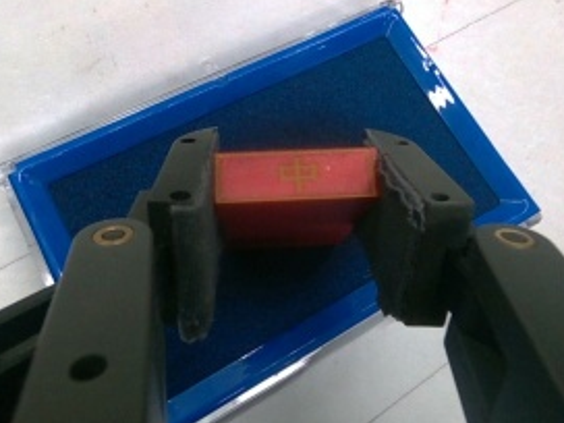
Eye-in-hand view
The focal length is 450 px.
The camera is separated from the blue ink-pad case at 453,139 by 5.6 inches.
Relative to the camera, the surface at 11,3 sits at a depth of 6.0 inches.
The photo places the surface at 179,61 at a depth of 6.1 inches.
